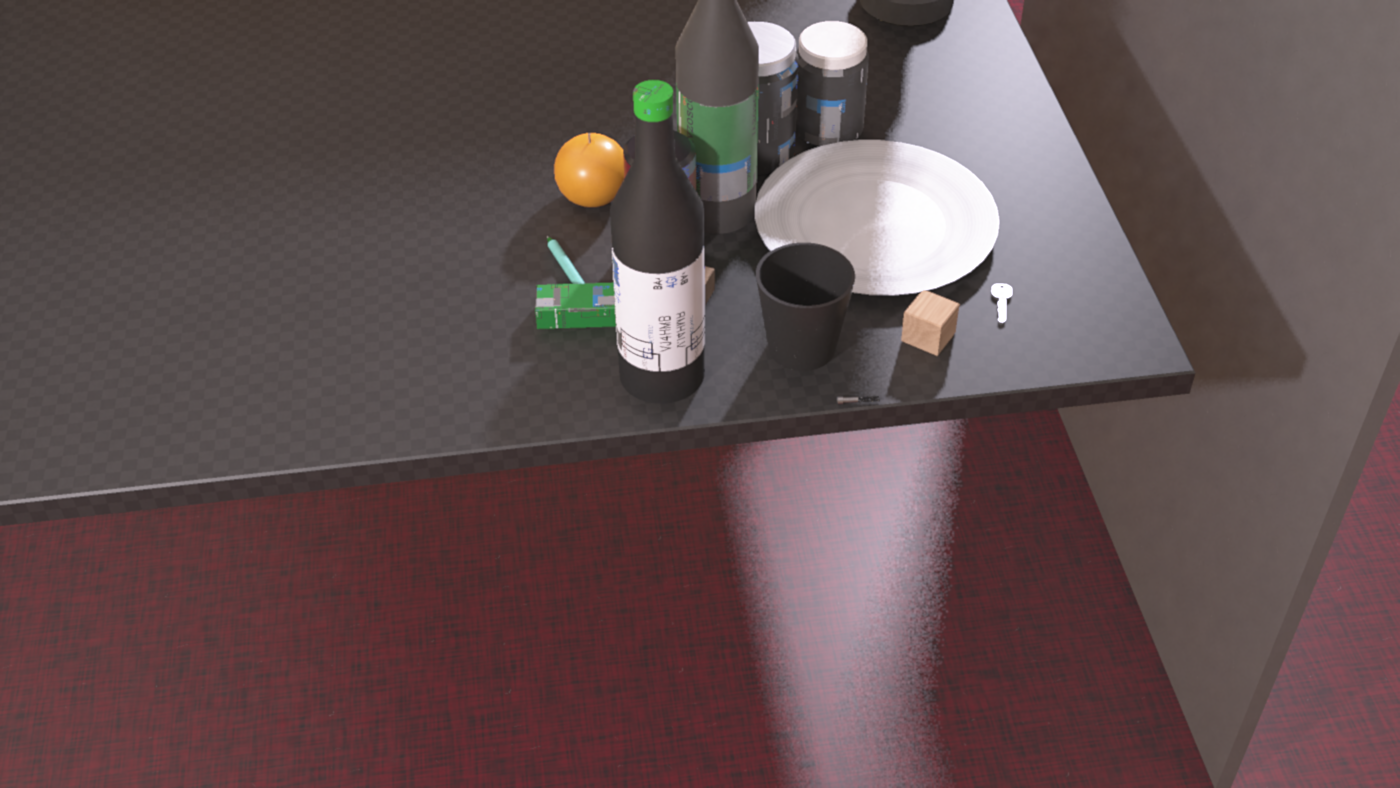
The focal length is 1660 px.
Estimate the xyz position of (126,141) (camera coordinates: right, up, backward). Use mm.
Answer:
(-595, 262, -1721)

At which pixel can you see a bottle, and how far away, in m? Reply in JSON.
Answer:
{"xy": [658, 261], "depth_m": 1.333}

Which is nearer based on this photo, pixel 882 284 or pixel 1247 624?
pixel 882 284

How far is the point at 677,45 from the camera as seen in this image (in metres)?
1.501

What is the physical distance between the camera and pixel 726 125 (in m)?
1.521

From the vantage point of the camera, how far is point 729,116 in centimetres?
151.4

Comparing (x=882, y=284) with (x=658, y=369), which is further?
(x=882, y=284)

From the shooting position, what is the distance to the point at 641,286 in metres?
1.355

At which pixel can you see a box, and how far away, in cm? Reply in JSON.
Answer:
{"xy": [575, 305], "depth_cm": 150.5}

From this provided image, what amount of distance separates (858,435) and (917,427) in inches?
3.48

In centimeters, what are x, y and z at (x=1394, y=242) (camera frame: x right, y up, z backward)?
(60.8, 13.3, -145.3)

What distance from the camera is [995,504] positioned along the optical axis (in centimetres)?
231.9

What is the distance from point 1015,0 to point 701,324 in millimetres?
2032

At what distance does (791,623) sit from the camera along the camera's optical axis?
7.142 ft

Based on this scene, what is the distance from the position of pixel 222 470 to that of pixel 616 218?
1.309 ft

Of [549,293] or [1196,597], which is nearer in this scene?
[549,293]

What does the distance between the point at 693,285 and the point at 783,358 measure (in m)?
0.141

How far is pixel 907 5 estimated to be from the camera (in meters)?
1.838

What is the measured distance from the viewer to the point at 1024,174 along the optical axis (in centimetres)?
167.3
